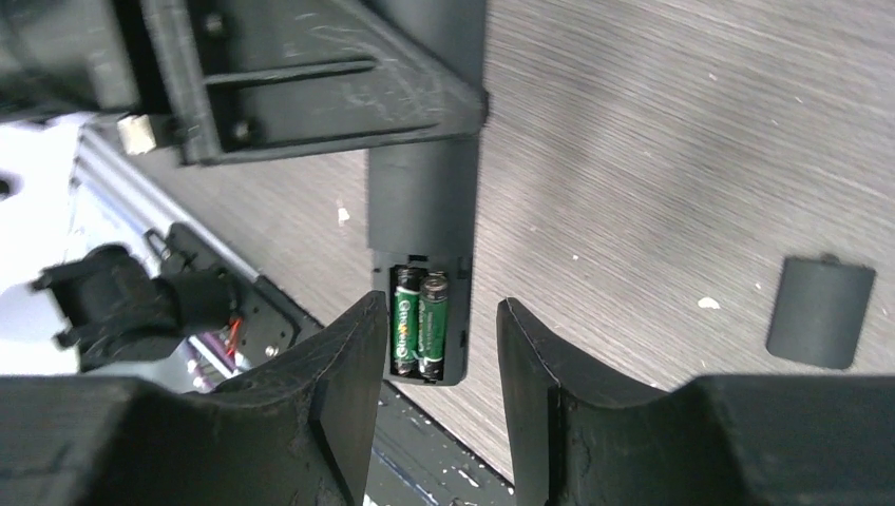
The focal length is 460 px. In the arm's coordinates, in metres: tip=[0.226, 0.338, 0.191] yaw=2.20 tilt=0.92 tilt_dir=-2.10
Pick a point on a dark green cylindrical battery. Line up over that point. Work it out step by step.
Dark green cylindrical battery: at (433, 290)
Spot straight below the gripper: (466, 298)
Offset right in the picture ≈ -0.009 m
Offset up in the picture ≈ 0.003 m
Picture right, in the arm's axes = (cos(yaw), sin(yaw)) = (cos(2.20), sin(2.20)) = (-0.589, 0.808)
Picture up, in the arm's axes = (-sin(yaw), cos(yaw)) = (-0.808, -0.589)
Move = offset right × picture right + offset up × picture up = -0.009 × (-0.589, 0.808) + 0.003 × (-0.808, -0.589) = (0.003, -0.009) m
New position = tip + move = (0.226, 0.338) + (0.003, -0.009) = (0.229, 0.329) m
Length of the move = √(0.003² + (-0.009)²) = 0.009 m
Lined up to begin with (within 0.02 m)? 0.009 < 0.02, so yes
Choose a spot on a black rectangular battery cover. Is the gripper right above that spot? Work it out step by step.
Black rectangular battery cover: at (824, 289)
Spot straight below the gripper: (466, 298)
Offset right in the picture ≈ 0.136 m
Offset up in the picture ≈ -0.006 m
Picture right, in the arm's axes = (cos(yaw), sin(yaw)) = (cos(2.20), sin(2.20)) = (-0.589, 0.808)
Picture up, in the arm's axes = (-sin(yaw), cos(yaw)) = (-0.808, -0.589)
Move = offset right × picture right + offset up × picture up = 0.136 × (-0.589, 0.808) + (-0.006) × (-0.808, -0.589) = (-0.075, 0.113) m
New position = tip + move = (0.226, 0.338) + (-0.075, 0.113) = (0.151, 0.451) m
Length of the move = √((-0.075)² + 0.113²) = 0.136 m
Lined up (within 0.02 m)? 0.136 ≥ 0.02, so no
